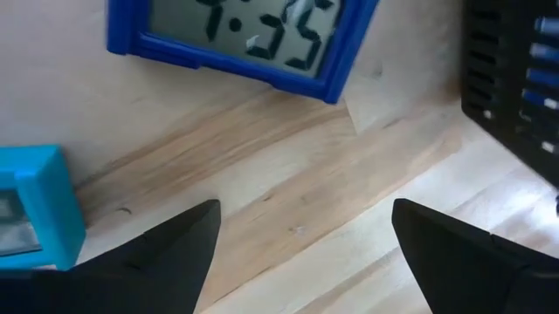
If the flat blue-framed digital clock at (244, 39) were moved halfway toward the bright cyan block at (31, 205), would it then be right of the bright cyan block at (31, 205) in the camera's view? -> yes
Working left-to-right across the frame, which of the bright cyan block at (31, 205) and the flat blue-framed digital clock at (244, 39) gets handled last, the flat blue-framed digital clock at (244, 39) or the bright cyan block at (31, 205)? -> the flat blue-framed digital clock
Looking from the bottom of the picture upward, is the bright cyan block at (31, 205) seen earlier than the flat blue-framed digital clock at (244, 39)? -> yes
